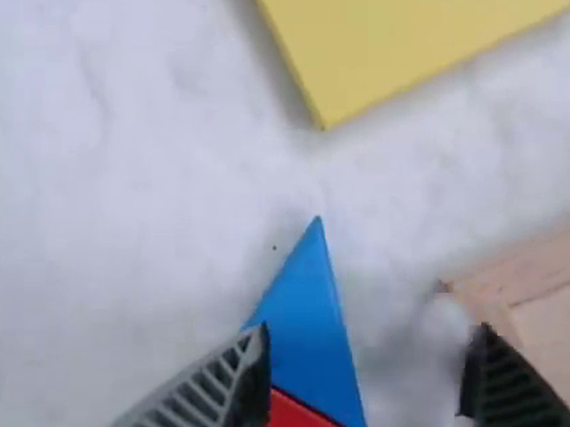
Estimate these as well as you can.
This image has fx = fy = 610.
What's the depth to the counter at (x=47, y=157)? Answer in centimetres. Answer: 13.1 cm.
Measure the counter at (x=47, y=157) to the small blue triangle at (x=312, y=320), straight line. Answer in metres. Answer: 0.065 m.
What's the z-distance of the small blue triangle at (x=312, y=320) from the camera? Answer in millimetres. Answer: 125 mm.
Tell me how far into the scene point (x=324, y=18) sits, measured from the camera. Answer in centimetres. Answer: 12.0 cm.
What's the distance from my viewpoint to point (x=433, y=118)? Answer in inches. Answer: 5.1 in.
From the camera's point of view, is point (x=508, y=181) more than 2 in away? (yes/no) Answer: Yes.
